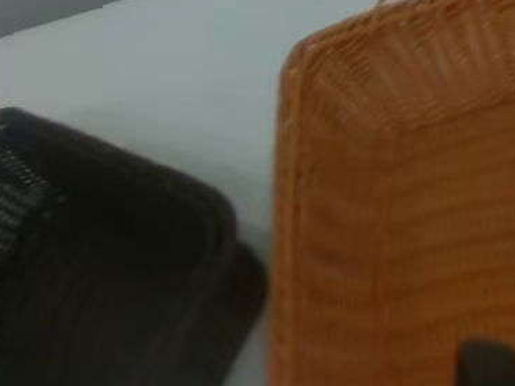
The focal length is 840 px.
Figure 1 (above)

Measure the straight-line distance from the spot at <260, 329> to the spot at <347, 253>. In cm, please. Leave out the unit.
9.2
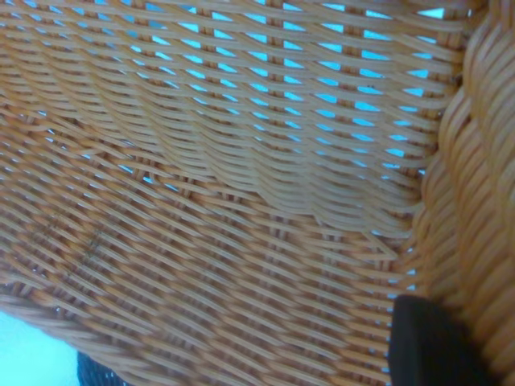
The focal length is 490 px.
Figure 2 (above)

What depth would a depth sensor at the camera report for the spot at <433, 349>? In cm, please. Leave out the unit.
9.3
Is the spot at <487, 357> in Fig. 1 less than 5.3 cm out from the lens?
no
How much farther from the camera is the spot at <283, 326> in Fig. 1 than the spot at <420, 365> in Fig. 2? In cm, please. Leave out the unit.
41.4
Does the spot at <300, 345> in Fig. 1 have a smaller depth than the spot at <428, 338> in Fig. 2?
no
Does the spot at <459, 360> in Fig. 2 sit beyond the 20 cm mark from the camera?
no
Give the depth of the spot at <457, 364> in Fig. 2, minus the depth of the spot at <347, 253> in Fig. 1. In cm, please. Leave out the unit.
-48.6
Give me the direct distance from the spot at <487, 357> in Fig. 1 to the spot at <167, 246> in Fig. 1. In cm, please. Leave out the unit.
56.2
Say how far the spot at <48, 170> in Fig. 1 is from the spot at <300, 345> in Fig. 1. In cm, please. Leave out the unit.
31.1
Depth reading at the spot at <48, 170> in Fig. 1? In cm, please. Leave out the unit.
71.5
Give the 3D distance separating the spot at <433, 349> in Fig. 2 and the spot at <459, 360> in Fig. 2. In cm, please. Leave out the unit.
0.5
